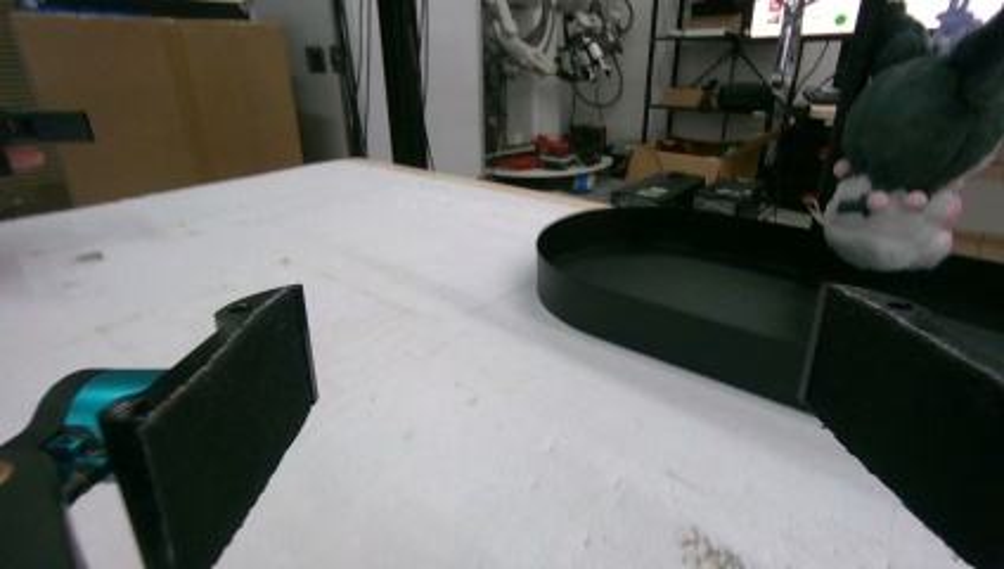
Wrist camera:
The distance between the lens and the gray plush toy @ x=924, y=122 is 22.5 cm.
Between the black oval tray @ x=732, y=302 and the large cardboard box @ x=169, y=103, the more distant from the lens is the large cardboard box.
